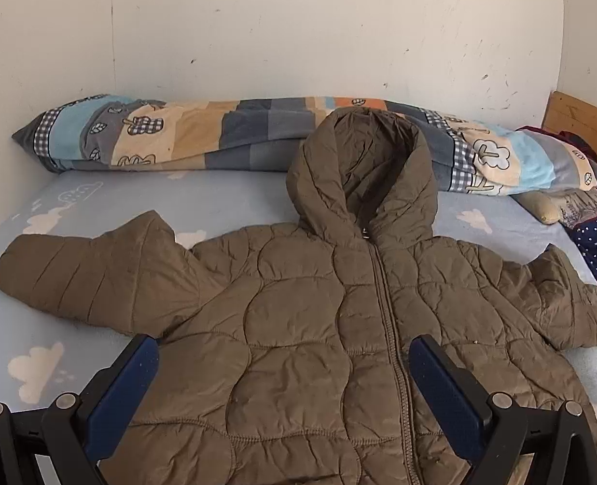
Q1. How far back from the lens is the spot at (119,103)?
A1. About 67.0 cm

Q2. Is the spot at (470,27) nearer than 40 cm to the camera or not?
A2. Nope

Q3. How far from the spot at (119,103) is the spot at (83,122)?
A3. About 13.6 cm

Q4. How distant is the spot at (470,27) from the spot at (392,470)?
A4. About 134.0 cm

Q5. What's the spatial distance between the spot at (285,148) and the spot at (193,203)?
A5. About 24.5 cm

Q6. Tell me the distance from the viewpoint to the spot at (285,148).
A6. About 65.6 cm

